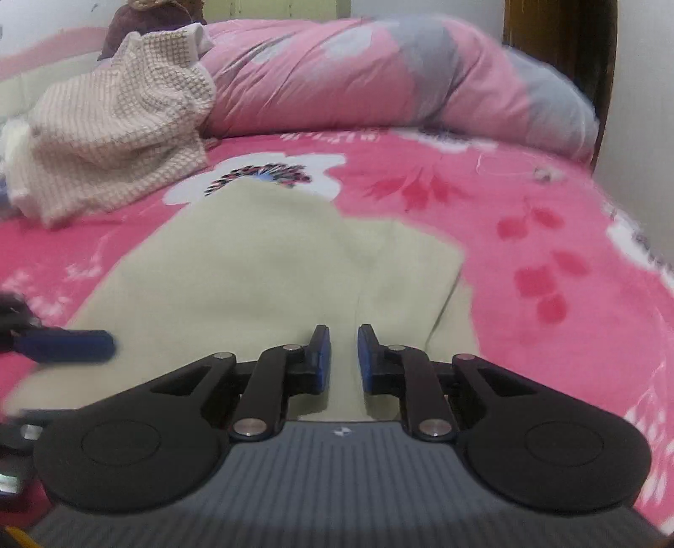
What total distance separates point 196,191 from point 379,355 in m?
0.394

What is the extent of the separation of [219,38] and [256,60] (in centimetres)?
11.7

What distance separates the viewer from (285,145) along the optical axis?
530mm

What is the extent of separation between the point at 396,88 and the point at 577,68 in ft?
7.958

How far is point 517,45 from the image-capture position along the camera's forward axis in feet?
4.532

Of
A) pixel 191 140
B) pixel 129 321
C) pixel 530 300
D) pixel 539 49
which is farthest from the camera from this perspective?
pixel 539 49

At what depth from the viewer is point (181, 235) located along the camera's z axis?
0.192 metres

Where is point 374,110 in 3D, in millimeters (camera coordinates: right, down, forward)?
(63, -295, 567)

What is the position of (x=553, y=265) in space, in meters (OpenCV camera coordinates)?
(0.236, 0.004, 0.296)

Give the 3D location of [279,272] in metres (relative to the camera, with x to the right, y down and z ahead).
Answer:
(-0.038, 0.007, 0.188)

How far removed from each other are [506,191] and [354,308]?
0.377 meters

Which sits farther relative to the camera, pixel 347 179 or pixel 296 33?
pixel 296 33

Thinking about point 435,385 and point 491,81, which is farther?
point 491,81

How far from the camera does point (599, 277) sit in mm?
282

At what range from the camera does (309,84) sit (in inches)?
19.96

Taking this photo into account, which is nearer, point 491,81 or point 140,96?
point 140,96

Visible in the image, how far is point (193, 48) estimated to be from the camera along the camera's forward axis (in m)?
0.455

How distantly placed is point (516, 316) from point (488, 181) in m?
0.284

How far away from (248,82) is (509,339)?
0.578 metres

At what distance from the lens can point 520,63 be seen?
57.1cm

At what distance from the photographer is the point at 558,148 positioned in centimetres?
59.5

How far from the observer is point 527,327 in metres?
0.232

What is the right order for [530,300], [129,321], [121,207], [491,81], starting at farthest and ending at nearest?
[491,81] → [121,207] → [530,300] → [129,321]
